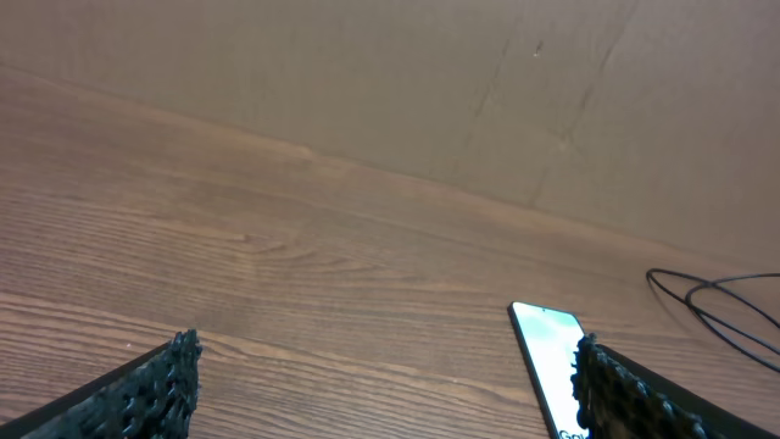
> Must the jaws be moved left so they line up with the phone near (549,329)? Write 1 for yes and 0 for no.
0
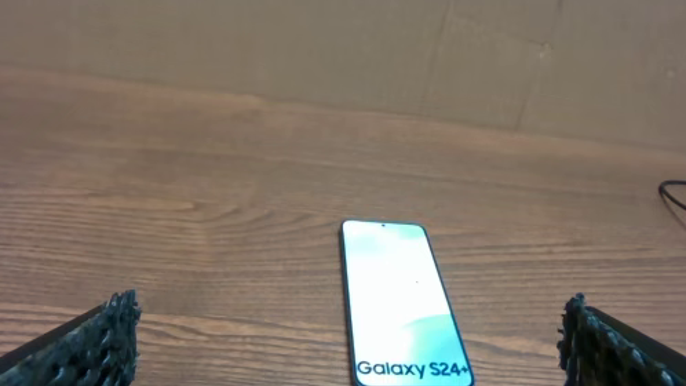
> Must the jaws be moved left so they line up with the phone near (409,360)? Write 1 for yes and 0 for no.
0
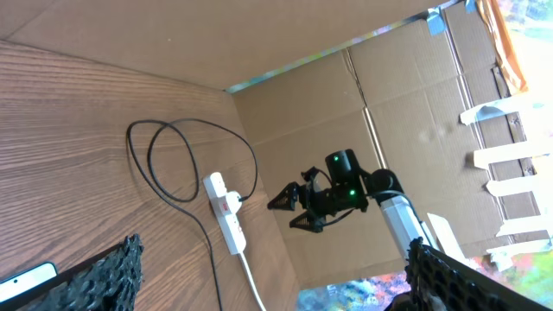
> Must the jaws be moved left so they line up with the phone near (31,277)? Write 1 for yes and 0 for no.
1
